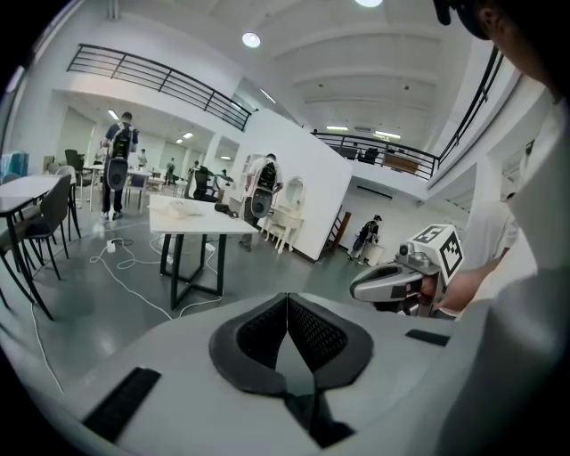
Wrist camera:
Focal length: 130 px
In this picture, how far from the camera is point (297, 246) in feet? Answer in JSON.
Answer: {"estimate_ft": 9.6}
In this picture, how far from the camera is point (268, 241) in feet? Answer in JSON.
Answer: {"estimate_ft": 9.9}
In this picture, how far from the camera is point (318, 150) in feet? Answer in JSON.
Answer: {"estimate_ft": 8.8}
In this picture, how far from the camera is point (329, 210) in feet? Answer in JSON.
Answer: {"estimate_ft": 8.4}
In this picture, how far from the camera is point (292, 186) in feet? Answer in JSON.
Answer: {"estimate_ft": 9.9}
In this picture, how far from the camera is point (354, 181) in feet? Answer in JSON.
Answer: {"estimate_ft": 14.5}
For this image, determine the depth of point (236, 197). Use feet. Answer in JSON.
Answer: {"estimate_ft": 10.5}
